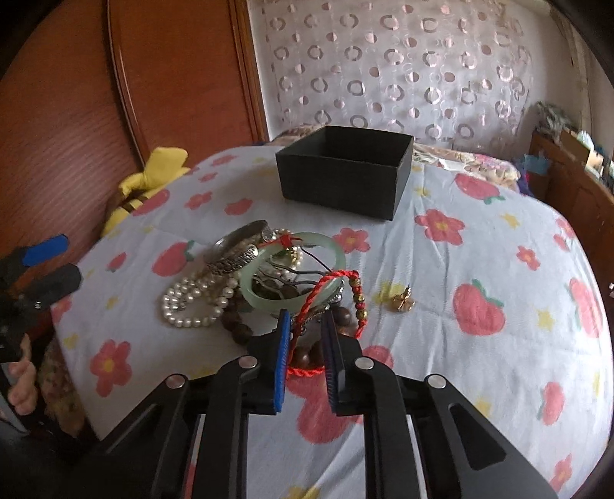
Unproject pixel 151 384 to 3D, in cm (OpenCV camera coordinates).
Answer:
(-10.9, 8.8, 12.3)

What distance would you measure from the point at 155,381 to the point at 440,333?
197 millimetres

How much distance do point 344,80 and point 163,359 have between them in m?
2.14

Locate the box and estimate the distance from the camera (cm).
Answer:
[341,180], 21.2 cm

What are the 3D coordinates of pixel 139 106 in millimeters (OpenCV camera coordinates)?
(-592, -542, 550)

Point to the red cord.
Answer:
(326, 286)

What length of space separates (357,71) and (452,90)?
2.558 feet

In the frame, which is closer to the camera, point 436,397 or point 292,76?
point 436,397

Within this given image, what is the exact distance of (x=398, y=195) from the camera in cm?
21.3

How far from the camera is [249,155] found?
404 mm

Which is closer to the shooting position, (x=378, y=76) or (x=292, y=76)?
(x=378, y=76)

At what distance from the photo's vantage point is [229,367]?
0.07m

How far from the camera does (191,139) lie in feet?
2.75

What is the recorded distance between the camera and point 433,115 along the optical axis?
1451mm

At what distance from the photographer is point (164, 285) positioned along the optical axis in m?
0.19

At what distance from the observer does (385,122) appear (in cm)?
168.1

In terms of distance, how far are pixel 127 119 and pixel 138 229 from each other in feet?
2.08

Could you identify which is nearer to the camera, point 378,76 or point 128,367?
point 128,367

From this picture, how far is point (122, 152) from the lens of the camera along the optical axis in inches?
22.93
